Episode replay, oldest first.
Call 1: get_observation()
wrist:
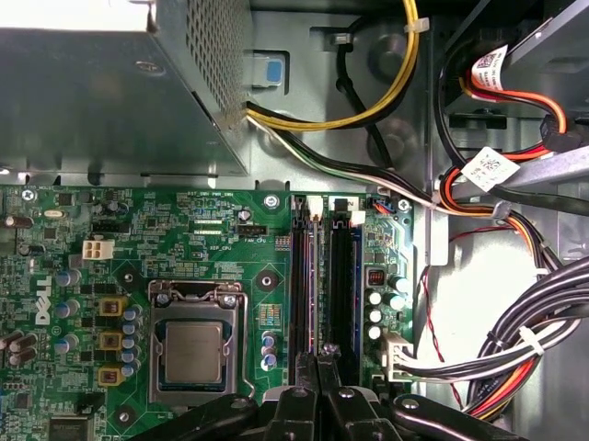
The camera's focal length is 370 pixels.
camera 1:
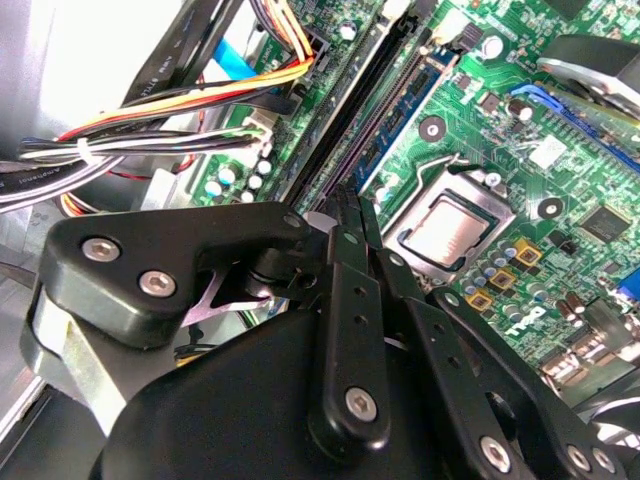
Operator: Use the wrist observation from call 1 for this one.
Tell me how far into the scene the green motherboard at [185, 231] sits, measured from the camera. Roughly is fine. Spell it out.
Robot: Twenty centimetres.
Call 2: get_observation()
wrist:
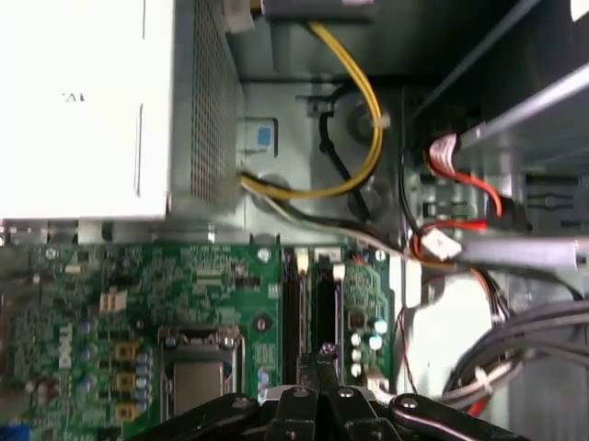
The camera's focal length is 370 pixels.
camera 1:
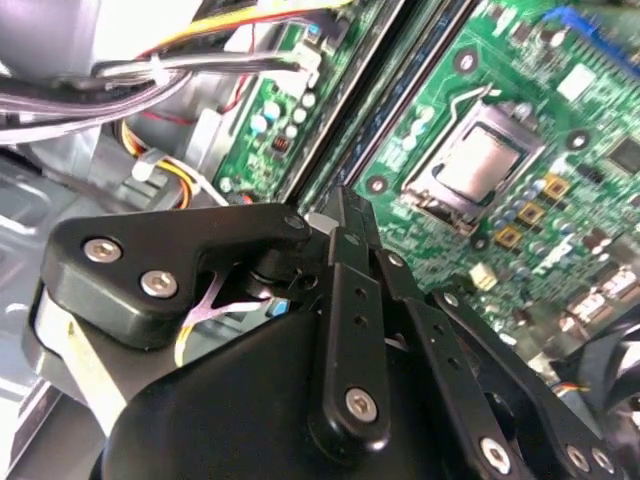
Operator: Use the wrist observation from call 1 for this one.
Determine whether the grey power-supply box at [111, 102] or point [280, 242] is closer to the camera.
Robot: The grey power-supply box at [111, 102].
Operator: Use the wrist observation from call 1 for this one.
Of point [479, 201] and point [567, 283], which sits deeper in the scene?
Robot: Point [479, 201].
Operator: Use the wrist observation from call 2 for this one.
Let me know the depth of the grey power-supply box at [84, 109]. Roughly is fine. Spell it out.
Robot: Nine centimetres.
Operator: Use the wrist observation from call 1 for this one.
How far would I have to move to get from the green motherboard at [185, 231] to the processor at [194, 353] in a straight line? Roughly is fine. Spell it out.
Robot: Seven centimetres.
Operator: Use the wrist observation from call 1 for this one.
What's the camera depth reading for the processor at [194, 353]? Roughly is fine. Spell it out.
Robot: Nineteen centimetres.
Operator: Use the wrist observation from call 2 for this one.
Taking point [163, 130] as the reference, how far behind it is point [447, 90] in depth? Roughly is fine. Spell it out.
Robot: Ten centimetres.
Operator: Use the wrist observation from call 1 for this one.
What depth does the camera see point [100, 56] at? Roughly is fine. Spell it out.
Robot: Seven centimetres.
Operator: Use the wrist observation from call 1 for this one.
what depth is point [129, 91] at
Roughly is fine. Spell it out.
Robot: Nine centimetres.
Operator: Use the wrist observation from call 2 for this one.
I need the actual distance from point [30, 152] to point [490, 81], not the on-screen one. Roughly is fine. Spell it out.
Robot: Sixteen centimetres.
